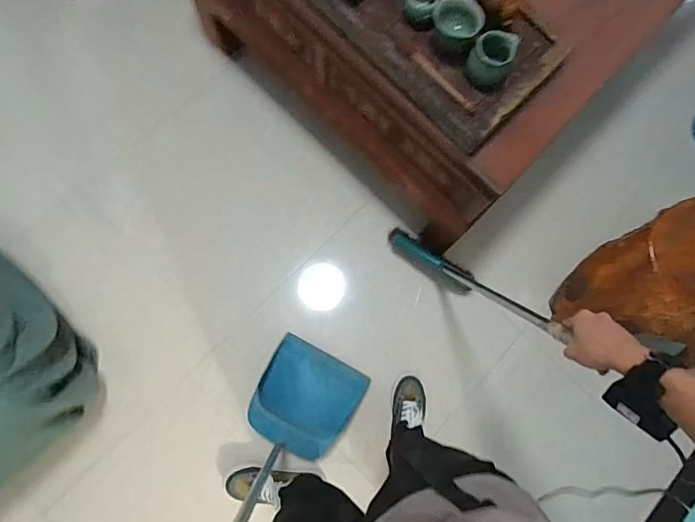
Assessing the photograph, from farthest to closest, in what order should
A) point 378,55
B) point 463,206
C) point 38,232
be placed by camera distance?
1. point 38,232
2. point 463,206
3. point 378,55

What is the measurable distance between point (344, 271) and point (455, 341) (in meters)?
0.38

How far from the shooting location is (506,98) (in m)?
0.77

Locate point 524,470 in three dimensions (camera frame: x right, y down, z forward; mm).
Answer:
(477, 562, 1100)

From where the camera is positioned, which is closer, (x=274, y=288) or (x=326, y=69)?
(x=326, y=69)

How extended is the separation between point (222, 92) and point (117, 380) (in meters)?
0.83

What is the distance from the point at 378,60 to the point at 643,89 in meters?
1.12

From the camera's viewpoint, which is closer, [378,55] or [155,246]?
[378,55]

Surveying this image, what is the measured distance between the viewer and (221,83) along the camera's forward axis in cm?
126.7

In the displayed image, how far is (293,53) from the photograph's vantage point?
99.8 cm

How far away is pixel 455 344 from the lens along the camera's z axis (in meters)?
1.21

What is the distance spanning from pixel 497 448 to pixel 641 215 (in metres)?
1.00

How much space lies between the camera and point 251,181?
1.25m

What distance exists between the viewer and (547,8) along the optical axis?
1.10 metres

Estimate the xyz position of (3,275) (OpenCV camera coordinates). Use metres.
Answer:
(-0.857, 0.040, 1.136)

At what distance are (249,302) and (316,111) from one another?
55.3cm

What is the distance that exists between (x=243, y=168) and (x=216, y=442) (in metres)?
0.74

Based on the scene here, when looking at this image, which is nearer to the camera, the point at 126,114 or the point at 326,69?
the point at 326,69

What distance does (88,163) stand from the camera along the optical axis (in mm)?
1251

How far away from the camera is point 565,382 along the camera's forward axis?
107.7 cm

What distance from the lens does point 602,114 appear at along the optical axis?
1411 mm

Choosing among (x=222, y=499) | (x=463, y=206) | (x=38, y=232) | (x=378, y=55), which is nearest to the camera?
(x=378, y=55)

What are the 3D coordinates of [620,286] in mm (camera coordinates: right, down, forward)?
(685, 65, 1033)
